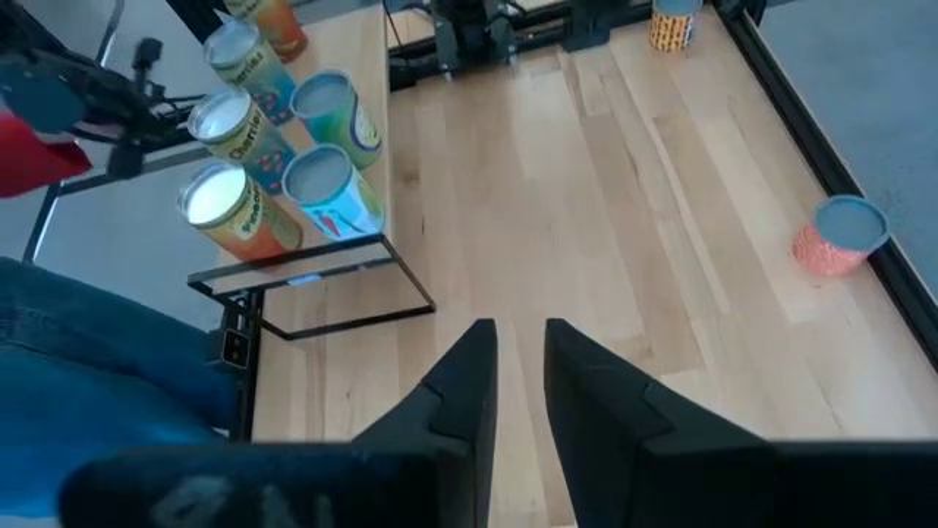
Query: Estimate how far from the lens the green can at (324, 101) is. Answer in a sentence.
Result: From the lens, the green can at (324, 101) is about 461mm away.
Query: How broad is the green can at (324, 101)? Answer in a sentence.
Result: A gripper closing on the green can at (324, 101) needs an opening of about 56mm.
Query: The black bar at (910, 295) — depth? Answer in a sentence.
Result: Looking through the camera, the black bar at (910, 295) is about 463mm away.
